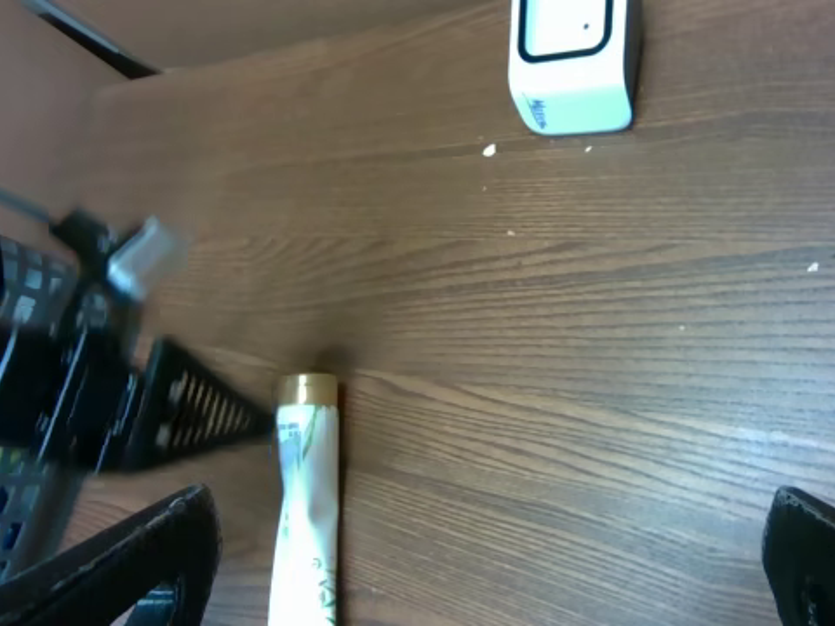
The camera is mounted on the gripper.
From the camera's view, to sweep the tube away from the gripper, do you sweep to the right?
no

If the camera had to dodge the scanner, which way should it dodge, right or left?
left

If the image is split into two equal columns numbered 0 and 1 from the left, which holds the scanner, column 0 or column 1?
column 1

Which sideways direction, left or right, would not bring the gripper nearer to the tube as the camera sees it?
right

